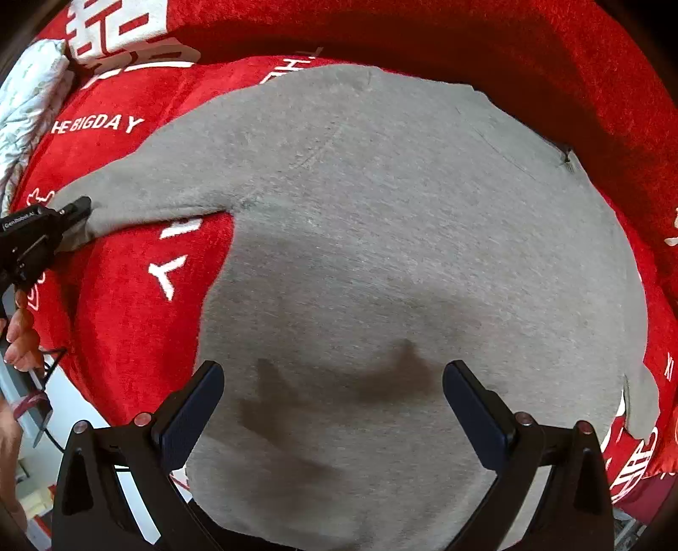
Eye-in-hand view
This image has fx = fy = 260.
| the point at (445, 309) depth from viewpoint | 14.9 centimeters |
| camera proximity the point at (269, 207) vs the point at (156, 109) | the point at (269, 207) |
| 3D distance between the point at (240, 339) and the point at (156, 109) | 29.9 centimeters |
| viewer distance to the point at (259, 196) | 15.6 centimeters |
| lens-to-point at (500, 334) distance | 14.7 centimeters |
| measured distance the point at (150, 320) to the point at (445, 309) | 20.1 centimeters |
